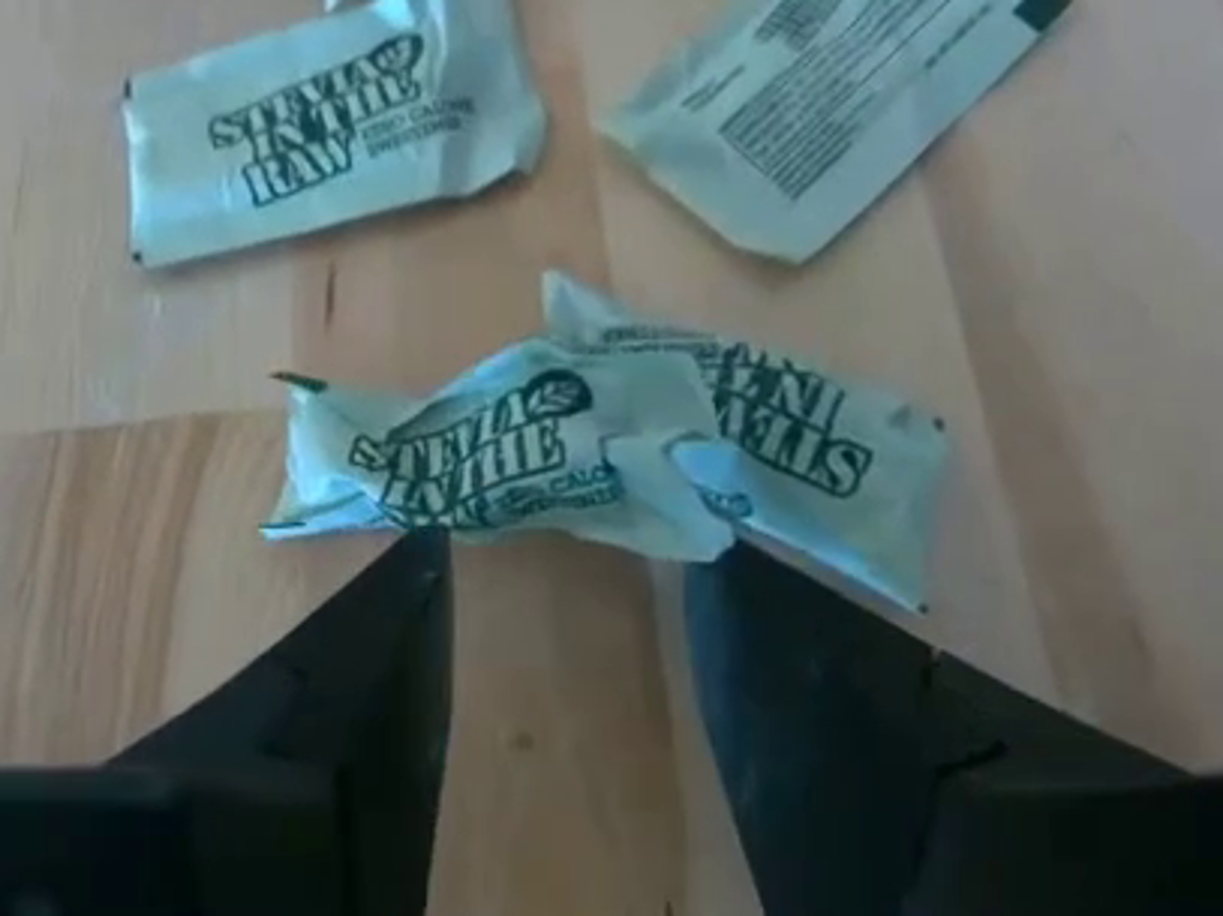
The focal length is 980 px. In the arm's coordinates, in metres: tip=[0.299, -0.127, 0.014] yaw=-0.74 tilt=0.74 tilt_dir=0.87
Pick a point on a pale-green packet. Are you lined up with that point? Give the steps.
Pale-green packet: pixel (530, 448)
Spot straight below the gripper: (573, 569)
Offset right in the image ~ -0.005 m
Offset up in the image ~ 0.009 m
Image right, in the arm's axes = (cos(yaw), sin(yaw)) = (cos(-0.74), sin(-0.74)) = (0.738, -0.674)
Image up, in the arm's axes = (-sin(yaw), cos(yaw)) = (0.674, 0.738)
Move = offset right * image right + offset up * image up = -0.005 * (0.738, -0.674) + 0.009 * (0.674, 0.738) = (0.002, 0.010) m
Goal = tip + move = (0.299, -0.127) + (0.002, 0.010) = (0.301, -0.117) m
Length of the move = sqrt(0.002**2 + 0.010**2) = 0.010 m
Lined up (within 0.02 m)? 0.010 < 0.02, so yes
